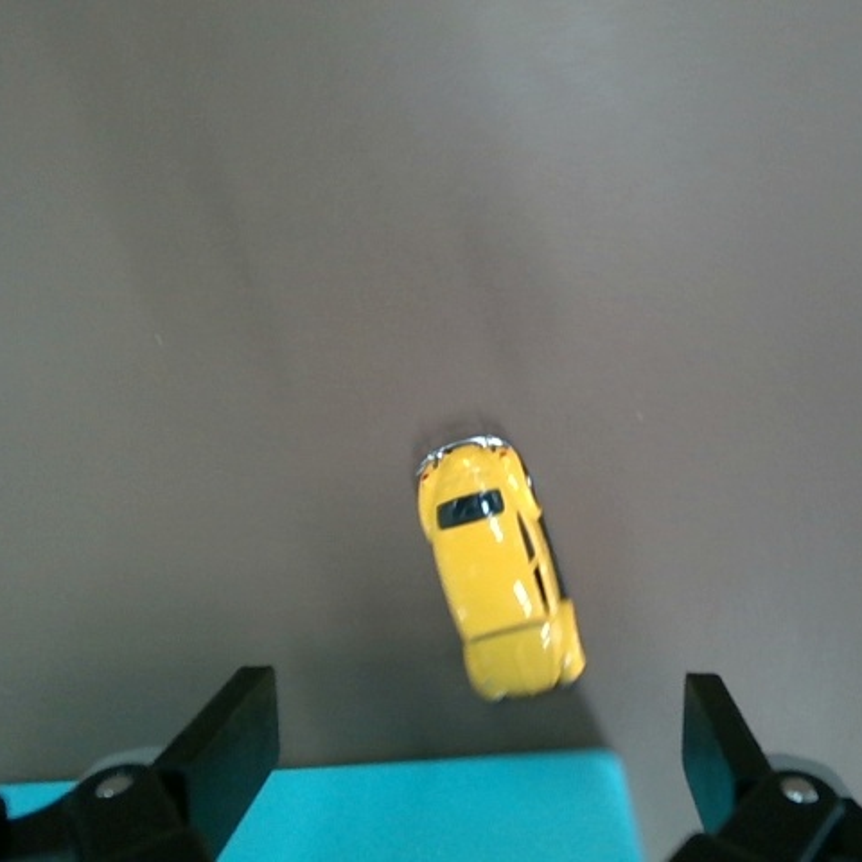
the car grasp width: 46 mm.
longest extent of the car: 106 mm.
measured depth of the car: 262 mm.
